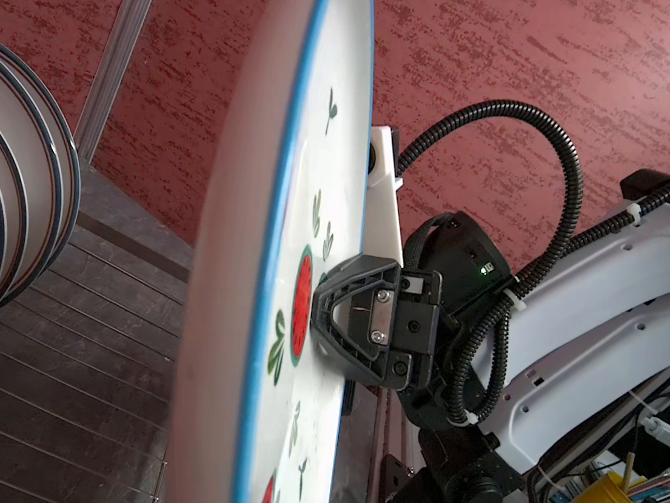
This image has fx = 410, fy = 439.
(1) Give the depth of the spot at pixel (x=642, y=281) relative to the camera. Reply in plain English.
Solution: Looks like 359 mm.
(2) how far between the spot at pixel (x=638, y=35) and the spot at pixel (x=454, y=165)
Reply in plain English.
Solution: Roughly 262 mm.
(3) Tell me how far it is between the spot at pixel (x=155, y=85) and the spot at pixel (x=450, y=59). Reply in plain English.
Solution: Straight line: 514 mm.
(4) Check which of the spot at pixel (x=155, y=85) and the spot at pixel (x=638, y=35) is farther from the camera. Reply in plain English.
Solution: The spot at pixel (x=155, y=85), by depth.
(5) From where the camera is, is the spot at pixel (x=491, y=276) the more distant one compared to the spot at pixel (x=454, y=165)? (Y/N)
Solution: N
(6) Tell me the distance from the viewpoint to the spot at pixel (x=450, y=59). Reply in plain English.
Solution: Roughly 676 mm.
